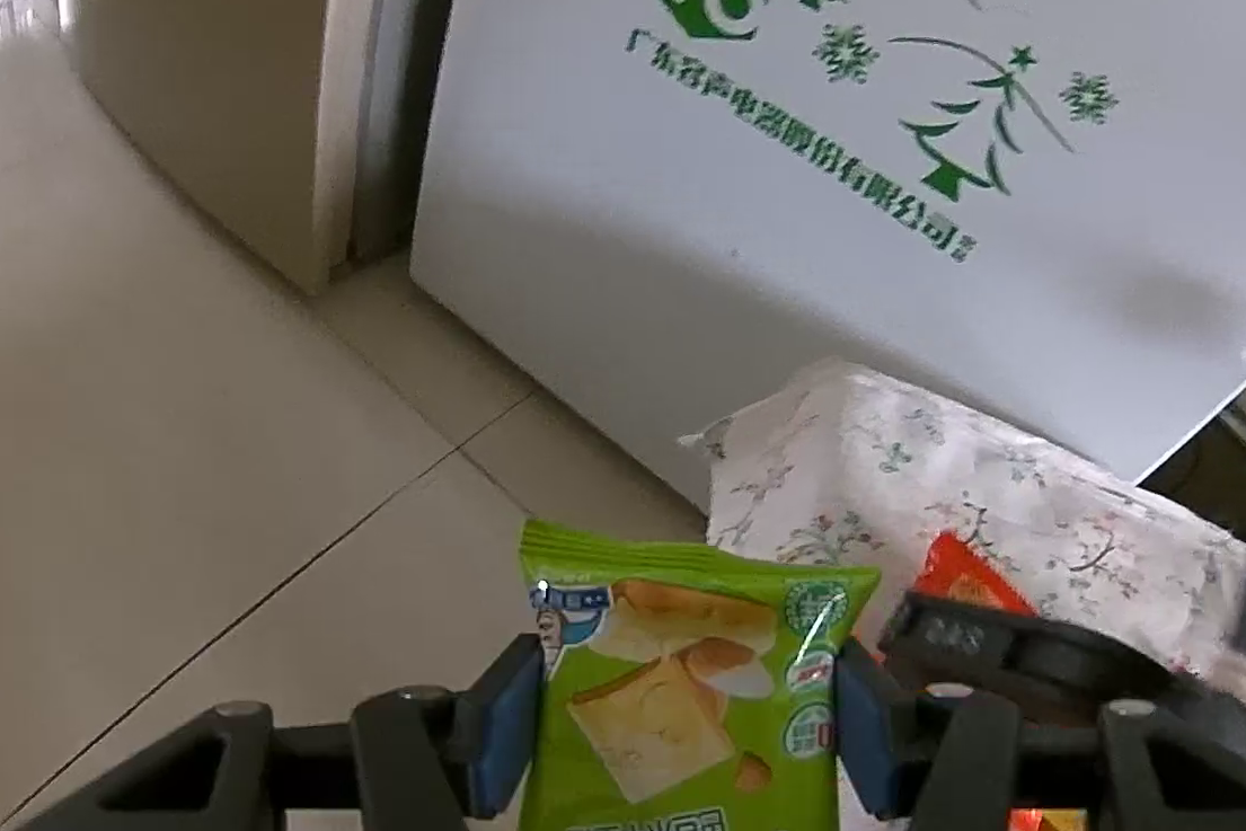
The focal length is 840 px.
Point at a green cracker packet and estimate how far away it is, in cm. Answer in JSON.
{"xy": [683, 763], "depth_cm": 12.1}
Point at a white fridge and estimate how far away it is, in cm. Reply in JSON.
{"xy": [1015, 56], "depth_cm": 33.0}
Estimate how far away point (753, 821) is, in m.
0.117
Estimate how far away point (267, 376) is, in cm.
61.1
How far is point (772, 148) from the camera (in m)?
0.428
